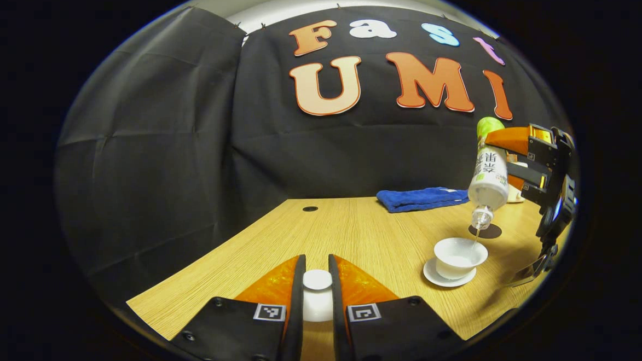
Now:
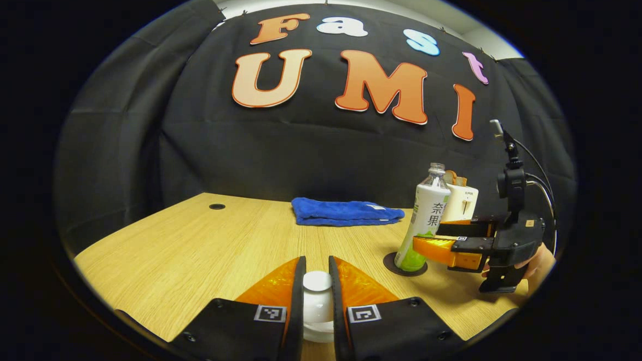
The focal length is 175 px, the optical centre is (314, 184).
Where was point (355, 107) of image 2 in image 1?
[415, 104]
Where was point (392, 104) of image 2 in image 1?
[443, 97]
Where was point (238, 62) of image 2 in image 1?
[293, 74]
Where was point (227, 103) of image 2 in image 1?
[296, 114]
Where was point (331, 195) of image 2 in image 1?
[409, 186]
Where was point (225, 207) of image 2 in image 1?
[318, 208]
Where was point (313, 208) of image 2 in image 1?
[399, 197]
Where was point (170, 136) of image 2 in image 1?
[244, 151]
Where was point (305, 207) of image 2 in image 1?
[393, 196]
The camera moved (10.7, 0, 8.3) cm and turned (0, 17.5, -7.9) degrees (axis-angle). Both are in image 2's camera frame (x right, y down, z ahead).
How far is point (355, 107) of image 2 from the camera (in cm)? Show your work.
Same point in image 1: (415, 104)
Lens distortion: too large to triangulate
Depth ~ 53.9 cm
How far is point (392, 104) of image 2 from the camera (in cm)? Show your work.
Same point in image 1: (443, 97)
Lens distortion: too large to triangulate
Depth ~ 51.7 cm
